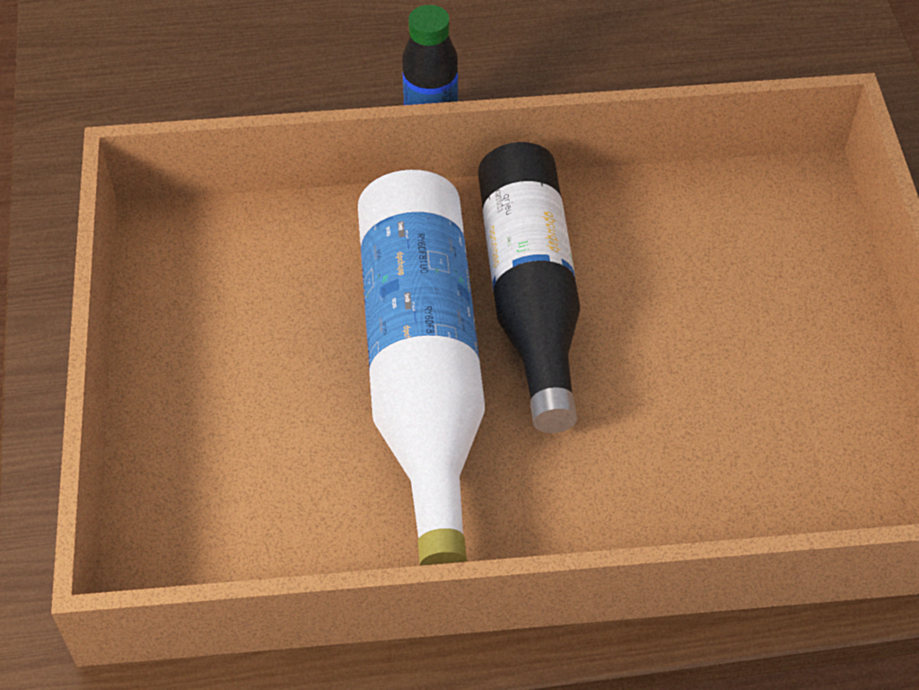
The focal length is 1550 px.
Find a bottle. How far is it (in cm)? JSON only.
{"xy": [422, 345], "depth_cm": 103.3}
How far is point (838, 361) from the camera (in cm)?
111.7
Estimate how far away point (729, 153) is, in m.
1.23
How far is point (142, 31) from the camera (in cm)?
132.7
